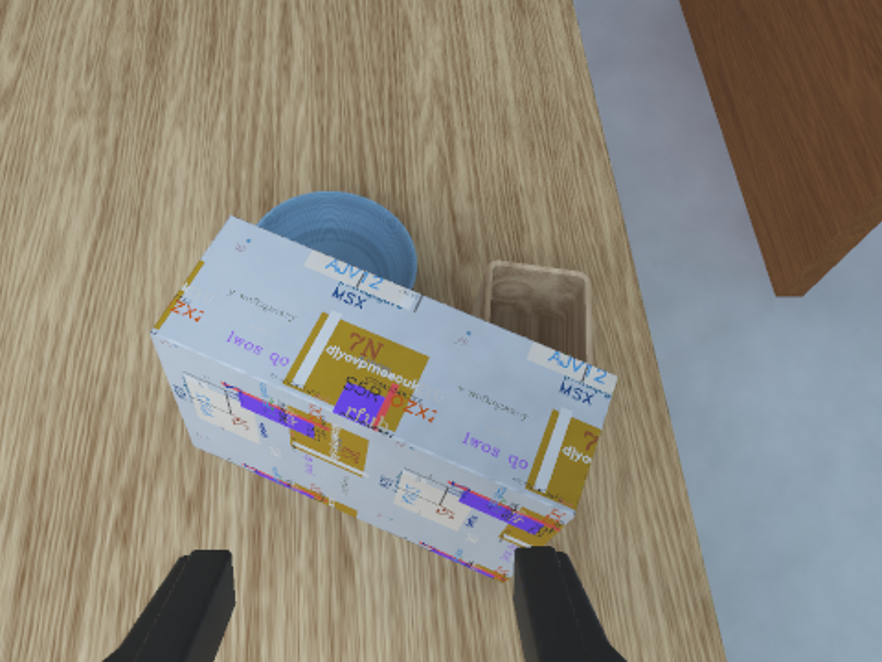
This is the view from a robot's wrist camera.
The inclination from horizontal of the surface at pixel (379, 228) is 50°.
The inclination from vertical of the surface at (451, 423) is 90°.
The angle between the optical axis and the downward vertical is 30°.
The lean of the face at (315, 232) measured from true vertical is 45°.
